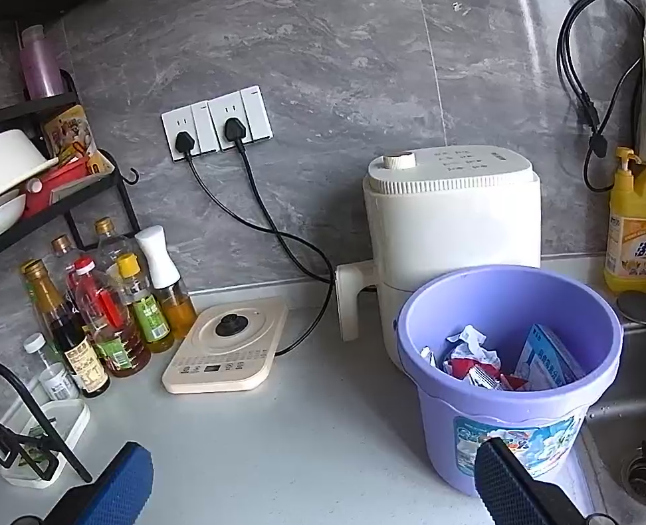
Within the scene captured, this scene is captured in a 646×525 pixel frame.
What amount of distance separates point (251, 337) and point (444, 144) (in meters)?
0.422

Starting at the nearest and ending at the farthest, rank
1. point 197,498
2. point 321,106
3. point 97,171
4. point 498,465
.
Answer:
1. point 498,465
2. point 197,498
3. point 321,106
4. point 97,171

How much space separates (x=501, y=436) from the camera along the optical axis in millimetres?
262

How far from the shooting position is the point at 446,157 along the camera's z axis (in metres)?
0.481

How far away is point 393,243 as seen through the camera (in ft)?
1.408

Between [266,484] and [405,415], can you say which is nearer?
[266,484]

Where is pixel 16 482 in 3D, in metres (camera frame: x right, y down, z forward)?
(-0.457, 0.304, 0.410)

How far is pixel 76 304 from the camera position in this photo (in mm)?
628

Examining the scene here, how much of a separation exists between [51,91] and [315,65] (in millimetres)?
444

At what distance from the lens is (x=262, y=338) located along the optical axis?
0.613 meters

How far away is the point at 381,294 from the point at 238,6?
482mm

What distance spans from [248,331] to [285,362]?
0.285ft

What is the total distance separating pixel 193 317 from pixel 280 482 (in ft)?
1.338

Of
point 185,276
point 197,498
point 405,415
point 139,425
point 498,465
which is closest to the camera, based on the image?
point 498,465

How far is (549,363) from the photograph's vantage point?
0.326m

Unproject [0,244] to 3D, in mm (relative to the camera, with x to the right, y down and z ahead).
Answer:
(-397, -40, 393)

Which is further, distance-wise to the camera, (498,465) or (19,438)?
(19,438)

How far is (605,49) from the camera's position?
18.28 inches

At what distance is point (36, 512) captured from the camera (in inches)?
14.54

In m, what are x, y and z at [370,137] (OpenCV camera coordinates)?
(0.072, -0.192, 0.605)

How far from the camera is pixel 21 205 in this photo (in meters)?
0.427

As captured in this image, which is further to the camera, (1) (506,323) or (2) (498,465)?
(1) (506,323)

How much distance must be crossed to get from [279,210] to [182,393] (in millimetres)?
331
